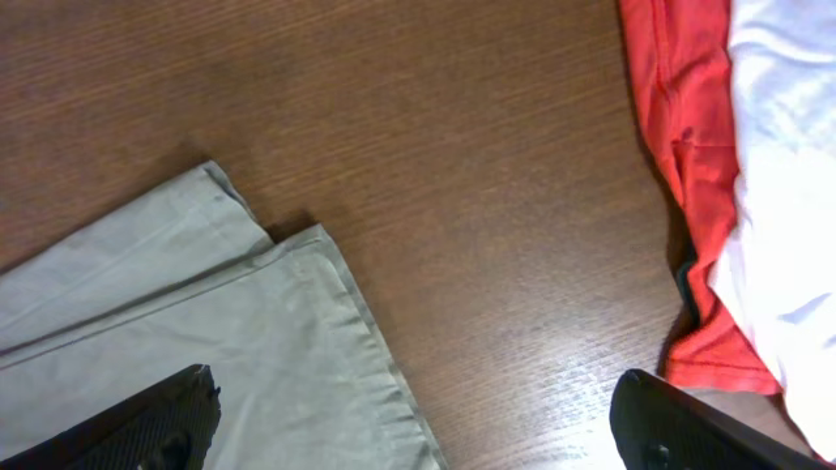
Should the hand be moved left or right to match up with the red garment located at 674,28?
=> Looks like right.
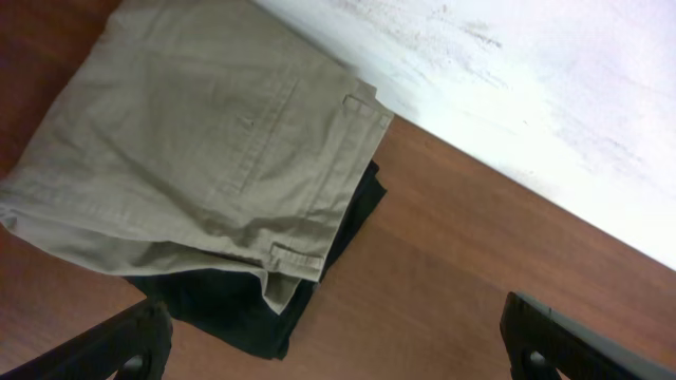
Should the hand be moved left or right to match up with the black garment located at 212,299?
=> Looks like left.
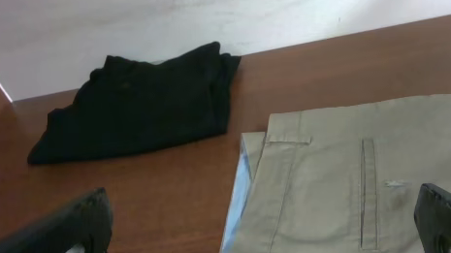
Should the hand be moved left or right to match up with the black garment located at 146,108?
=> Looks like left.
